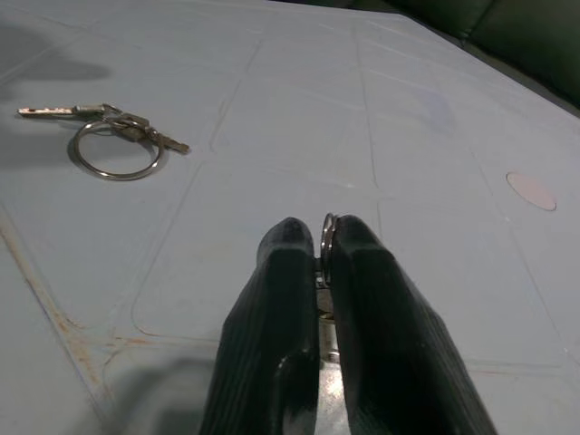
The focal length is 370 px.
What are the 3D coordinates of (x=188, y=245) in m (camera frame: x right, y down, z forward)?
(-0.042, 0.014, 0.151)

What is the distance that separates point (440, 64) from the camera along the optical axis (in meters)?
0.532

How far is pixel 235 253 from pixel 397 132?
207mm

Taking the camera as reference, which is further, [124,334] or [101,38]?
[101,38]

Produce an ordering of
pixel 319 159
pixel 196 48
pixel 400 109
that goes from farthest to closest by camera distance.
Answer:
pixel 400 109 → pixel 196 48 → pixel 319 159

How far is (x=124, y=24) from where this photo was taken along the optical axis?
0.266m

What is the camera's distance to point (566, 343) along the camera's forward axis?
0.642 ft

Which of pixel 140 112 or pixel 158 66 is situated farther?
pixel 158 66

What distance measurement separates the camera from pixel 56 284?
0.402 ft

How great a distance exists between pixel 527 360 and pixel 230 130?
0.197 metres

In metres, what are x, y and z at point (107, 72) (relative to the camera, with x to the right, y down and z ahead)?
(-0.107, -0.082, 0.216)

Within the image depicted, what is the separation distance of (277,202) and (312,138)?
0.254 ft

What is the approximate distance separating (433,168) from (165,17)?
24.7 centimetres

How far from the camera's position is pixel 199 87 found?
0.242 metres

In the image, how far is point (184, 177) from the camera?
0.178 meters

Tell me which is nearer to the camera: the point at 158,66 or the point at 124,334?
the point at 124,334

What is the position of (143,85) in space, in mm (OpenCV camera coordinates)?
(-88, -76, 220)

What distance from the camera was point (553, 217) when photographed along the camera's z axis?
11.94 inches

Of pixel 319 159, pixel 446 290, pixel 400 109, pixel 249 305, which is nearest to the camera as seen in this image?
pixel 249 305

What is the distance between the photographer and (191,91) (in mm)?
235

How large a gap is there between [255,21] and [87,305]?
0.337m

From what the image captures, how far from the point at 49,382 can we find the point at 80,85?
15.7 cm

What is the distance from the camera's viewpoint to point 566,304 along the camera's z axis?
222 mm
